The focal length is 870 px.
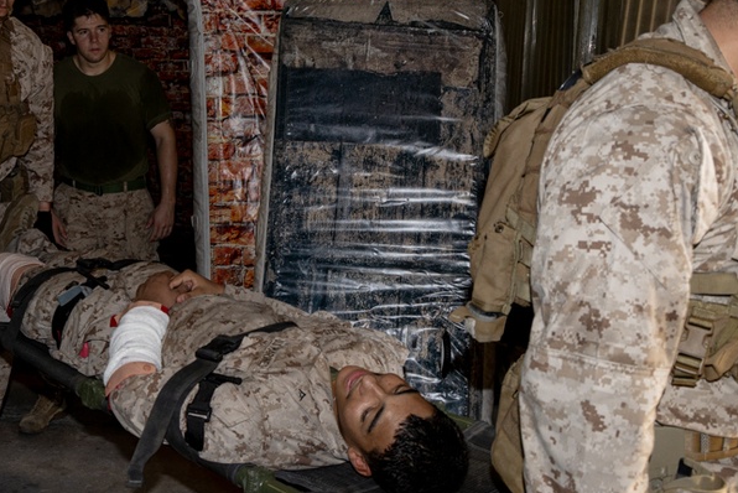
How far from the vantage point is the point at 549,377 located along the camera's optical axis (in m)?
1.30

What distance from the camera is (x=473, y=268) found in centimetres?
158

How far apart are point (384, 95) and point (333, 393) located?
1.20m

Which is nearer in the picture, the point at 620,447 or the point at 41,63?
the point at 620,447

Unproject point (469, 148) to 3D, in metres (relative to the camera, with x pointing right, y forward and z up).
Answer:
(0.35, 3.09, 0.34)

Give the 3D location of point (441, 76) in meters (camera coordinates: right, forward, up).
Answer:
(0.25, 3.06, 0.59)

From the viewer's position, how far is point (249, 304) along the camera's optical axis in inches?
108

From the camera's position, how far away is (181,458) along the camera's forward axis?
3674mm

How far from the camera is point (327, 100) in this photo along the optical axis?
308cm

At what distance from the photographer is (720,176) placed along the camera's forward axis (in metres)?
1.35

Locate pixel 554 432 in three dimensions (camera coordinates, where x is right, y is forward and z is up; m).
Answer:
(0.27, 1.31, -0.27)

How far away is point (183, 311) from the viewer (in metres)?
2.74

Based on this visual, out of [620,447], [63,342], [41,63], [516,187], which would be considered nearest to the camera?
[620,447]

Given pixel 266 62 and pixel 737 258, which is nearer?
pixel 737 258

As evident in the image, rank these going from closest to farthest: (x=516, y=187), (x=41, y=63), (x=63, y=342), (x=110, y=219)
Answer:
(x=516, y=187) < (x=63, y=342) < (x=41, y=63) < (x=110, y=219)

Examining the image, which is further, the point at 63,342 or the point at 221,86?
the point at 221,86

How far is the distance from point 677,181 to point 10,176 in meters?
2.81

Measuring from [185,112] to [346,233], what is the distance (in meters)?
4.37

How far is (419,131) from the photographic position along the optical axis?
121 inches

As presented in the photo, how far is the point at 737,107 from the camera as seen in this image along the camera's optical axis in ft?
4.48

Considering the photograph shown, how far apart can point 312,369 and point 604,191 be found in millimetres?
1283

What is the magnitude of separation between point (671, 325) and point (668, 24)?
0.53 meters

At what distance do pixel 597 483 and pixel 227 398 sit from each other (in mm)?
1125
